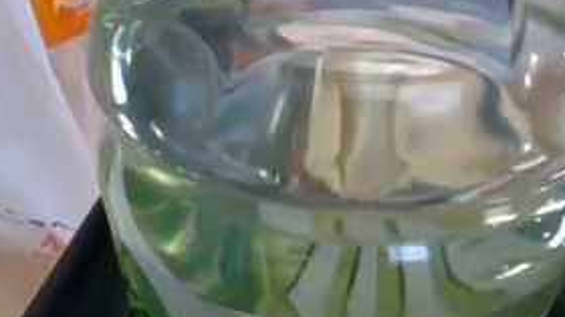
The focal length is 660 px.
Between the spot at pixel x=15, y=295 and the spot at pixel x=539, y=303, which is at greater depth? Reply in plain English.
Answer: Between the spot at pixel x=15, y=295 and the spot at pixel x=539, y=303, the more distant from the lens is the spot at pixel x=15, y=295.
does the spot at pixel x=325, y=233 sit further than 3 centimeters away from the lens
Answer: Yes.
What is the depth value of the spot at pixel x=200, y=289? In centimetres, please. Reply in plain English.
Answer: From the viewpoint of this photo, the spot at pixel x=200, y=289 is 7.7 centimeters away.
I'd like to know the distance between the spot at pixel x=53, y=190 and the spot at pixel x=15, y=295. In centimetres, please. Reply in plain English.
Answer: The distance separating the spot at pixel x=53, y=190 and the spot at pixel x=15, y=295 is roughly 7.0 centimeters.
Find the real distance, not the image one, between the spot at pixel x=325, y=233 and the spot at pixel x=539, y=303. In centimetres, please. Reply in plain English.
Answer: Taking depth into account, the spot at pixel x=325, y=233 and the spot at pixel x=539, y=303 are 3.0 centimeters apart.
